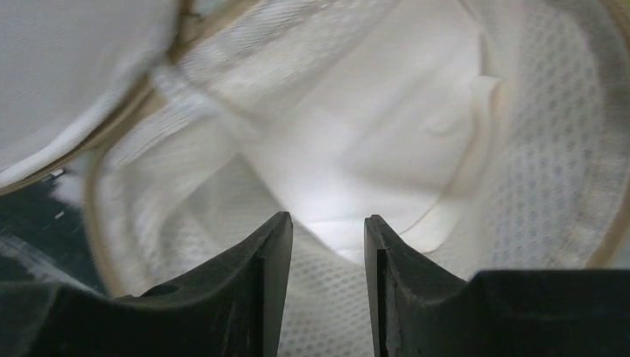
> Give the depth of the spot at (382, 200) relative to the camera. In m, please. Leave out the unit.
0.226
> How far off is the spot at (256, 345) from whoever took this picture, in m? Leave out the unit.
0.096
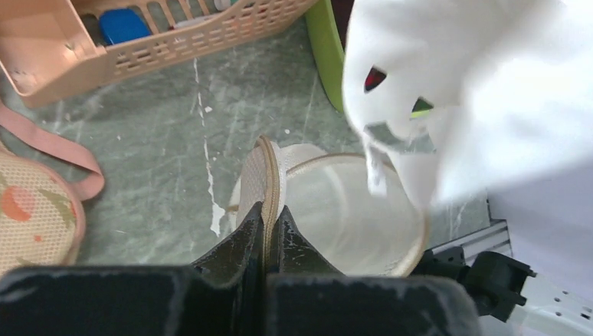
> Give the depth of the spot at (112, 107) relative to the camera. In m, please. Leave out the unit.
0.341
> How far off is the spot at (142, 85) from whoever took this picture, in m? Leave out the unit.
0.360
